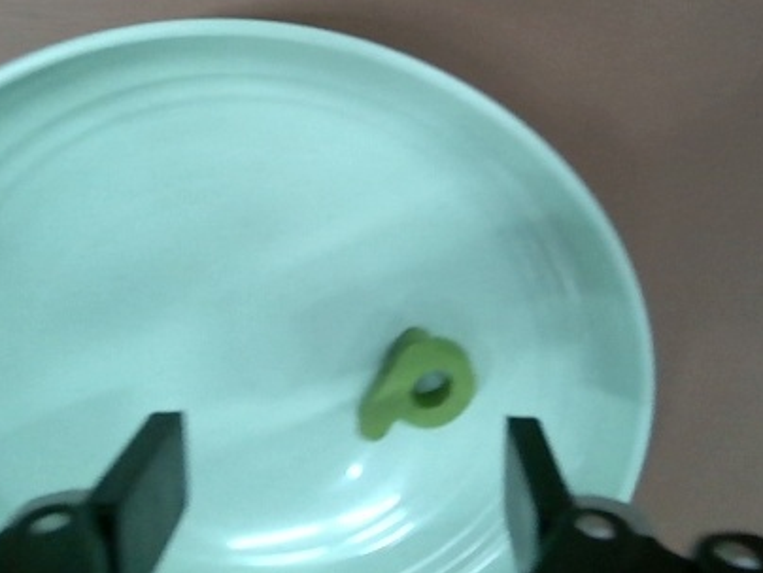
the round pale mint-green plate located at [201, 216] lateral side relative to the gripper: left
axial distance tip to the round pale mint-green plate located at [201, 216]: 2 cm
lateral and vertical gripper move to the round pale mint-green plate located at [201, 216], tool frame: 4 cm to the left / 5 cm up
